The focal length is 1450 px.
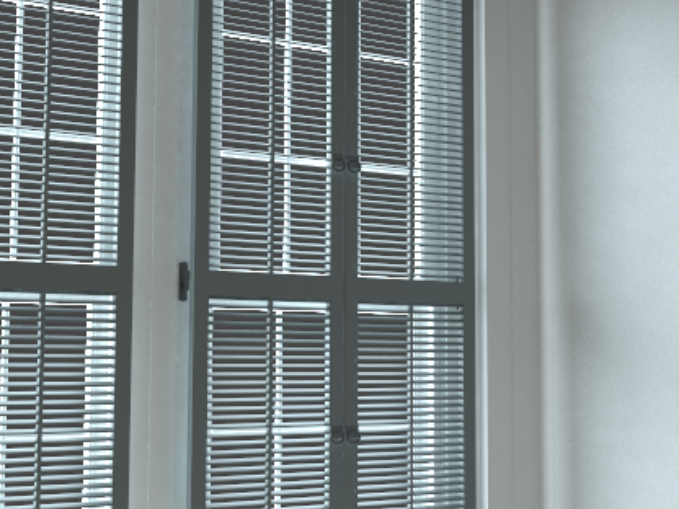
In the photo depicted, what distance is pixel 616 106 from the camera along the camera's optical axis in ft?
12.5

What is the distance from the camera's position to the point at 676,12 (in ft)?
12.0

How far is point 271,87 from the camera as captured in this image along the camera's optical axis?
3.51 m

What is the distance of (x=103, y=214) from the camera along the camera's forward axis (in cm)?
323

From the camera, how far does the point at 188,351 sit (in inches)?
134

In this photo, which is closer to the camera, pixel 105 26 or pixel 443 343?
pixel 105 26

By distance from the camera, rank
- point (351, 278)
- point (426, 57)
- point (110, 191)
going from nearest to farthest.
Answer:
1. point (110, 191)
2. point (351, 278)
3. point (426, 57)

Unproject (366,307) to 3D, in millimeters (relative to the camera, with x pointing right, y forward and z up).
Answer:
(70, 3768, -137)

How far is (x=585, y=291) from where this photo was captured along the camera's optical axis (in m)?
3.86

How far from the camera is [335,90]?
362 centimetres

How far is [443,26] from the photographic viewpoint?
394cm

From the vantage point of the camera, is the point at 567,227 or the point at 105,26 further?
the point at 567,227

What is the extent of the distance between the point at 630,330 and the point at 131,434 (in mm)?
1309

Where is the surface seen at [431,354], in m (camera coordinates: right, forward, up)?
(0.25, 3.85, -0.27)

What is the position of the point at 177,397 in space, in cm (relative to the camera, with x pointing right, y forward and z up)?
(-38, 338, -33)

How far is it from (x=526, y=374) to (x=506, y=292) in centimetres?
23

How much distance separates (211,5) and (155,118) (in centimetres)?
30

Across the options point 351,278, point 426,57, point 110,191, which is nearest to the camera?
point 110,191

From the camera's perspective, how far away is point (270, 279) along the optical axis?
11.4ft

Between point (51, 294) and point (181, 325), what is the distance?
322 millimetres

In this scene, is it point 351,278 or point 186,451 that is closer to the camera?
point 186,451

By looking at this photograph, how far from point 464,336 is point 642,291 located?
1.57 ft

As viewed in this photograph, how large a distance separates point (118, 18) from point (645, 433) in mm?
1660
